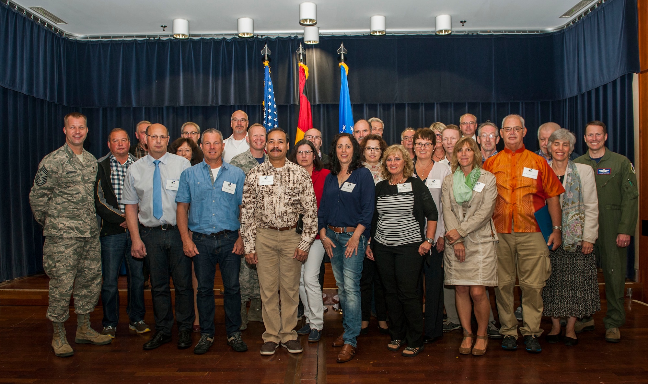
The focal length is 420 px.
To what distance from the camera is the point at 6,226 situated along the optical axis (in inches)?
204

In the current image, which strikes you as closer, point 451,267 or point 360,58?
point 451,267

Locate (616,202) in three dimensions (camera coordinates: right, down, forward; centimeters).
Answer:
(248, 9, 361)

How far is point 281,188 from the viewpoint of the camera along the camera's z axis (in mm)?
3084

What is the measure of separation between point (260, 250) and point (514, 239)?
6.19 feet

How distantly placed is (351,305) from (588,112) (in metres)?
4.70

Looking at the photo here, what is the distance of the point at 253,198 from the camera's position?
311 centimetres

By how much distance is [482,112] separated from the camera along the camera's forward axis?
6582 mm

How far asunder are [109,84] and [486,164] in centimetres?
571

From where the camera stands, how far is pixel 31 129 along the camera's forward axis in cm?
565

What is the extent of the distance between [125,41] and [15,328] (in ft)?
14.3

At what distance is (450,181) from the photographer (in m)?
3.14

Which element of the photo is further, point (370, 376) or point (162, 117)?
point (162, 117)

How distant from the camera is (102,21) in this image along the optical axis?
596 centimetres

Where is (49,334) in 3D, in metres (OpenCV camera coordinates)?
(-2.39, 1.24, 3.69)

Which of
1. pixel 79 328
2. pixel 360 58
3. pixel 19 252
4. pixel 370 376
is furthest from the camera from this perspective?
pixel 360 58

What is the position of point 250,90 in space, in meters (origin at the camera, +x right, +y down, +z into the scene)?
(-1.11, -1.54, 6.46)

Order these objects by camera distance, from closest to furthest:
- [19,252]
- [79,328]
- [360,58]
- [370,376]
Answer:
[370,376] < [79,328] < [19,252] < [360,58]

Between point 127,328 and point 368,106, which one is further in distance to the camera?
point 368,106

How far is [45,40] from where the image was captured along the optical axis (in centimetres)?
582

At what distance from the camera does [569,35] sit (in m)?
6.05

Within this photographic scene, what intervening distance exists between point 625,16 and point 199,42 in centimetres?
556

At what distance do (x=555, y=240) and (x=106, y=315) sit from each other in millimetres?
3699
